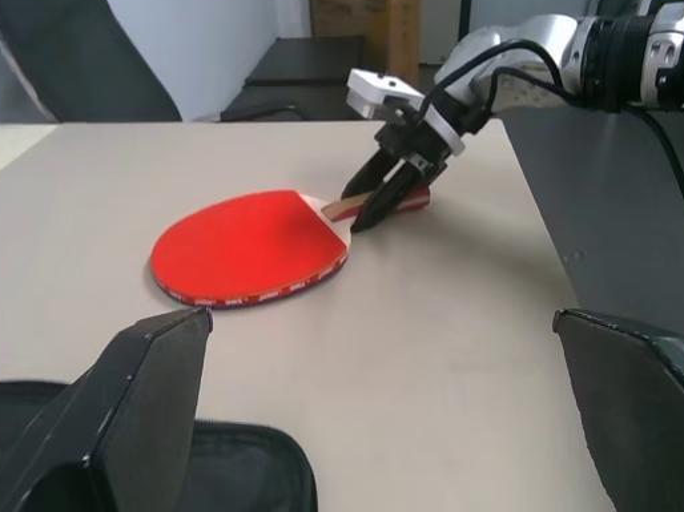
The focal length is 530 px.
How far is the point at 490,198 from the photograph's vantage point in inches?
19.30

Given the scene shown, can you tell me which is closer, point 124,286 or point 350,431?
point 350,431

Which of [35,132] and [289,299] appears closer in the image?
[289,299]

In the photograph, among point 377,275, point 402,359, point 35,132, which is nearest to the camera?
point 402,359

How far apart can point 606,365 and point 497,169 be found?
478mm

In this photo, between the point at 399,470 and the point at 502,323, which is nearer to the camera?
the point at 399,470

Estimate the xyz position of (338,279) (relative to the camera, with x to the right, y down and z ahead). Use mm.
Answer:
(-3, 19, 405)

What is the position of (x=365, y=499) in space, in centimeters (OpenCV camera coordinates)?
(1.1, 12.0, 25.2)

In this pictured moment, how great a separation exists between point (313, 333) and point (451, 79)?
0.223 m

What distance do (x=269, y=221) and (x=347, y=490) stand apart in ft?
0.871

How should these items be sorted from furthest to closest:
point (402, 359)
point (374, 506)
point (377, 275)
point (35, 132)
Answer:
point (35, 132), point (377, 275), point (402, 359), point (374, 506)

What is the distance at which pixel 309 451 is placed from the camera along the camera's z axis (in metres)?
0.276

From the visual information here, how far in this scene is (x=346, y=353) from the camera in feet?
1.109

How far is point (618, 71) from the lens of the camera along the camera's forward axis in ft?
1.139

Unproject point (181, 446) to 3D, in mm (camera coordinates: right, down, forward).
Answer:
(-26, 31, 83)

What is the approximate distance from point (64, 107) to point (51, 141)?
0.105 metres

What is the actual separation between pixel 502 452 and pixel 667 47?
268 millimetres

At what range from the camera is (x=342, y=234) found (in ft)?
1.445

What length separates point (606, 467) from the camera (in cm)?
8.4

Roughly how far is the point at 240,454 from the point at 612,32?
349 mm

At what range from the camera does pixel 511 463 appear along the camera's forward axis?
26.3 cm

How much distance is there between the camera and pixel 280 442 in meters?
0.273

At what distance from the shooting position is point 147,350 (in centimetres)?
7.3
